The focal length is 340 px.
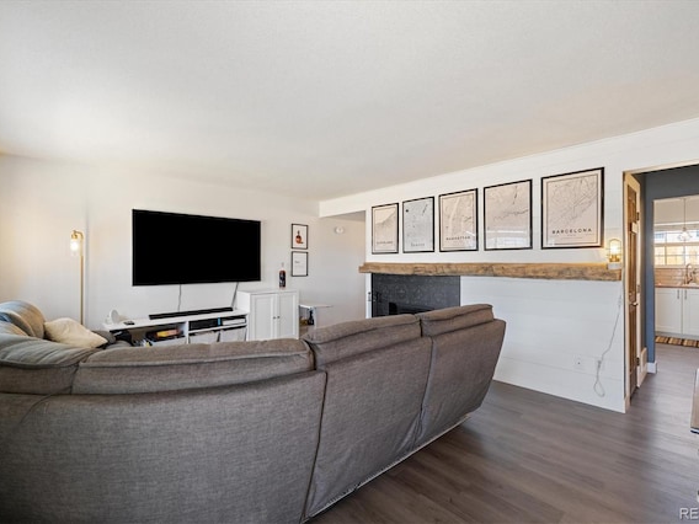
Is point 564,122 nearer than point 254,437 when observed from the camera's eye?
No

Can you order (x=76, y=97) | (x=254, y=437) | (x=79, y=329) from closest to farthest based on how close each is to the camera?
(x=254, y=437) < (x=76, y=97) < (x=79, y=329)

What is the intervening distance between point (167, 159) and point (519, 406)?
14.1 feet

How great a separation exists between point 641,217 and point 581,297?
157 cm

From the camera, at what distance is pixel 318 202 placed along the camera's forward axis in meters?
6.08

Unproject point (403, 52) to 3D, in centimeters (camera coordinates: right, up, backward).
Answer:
(28, 110, -174)

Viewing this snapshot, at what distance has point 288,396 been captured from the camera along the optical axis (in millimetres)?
1334

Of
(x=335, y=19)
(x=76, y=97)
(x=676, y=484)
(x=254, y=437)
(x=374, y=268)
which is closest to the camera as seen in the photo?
(x=254, y=437)

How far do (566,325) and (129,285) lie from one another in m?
4.94

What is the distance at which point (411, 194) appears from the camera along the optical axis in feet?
15.3

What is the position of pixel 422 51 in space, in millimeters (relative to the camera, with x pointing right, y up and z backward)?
(385, 1095, -1723)

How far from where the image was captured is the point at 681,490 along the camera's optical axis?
5.87 feet

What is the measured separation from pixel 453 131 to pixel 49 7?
2.52m

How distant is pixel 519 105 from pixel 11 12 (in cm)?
278

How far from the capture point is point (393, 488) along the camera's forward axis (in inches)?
74.0

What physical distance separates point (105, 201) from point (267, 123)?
8.74 ft

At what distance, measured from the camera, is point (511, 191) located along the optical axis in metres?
3.61

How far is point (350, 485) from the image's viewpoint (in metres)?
1.76

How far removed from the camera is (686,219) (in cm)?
552

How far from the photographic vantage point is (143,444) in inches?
45.6

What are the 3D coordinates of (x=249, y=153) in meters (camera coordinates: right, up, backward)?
(-1.00, 1.10, -3.44)

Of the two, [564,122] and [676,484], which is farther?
[564,122]

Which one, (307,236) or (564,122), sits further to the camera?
(307,236)
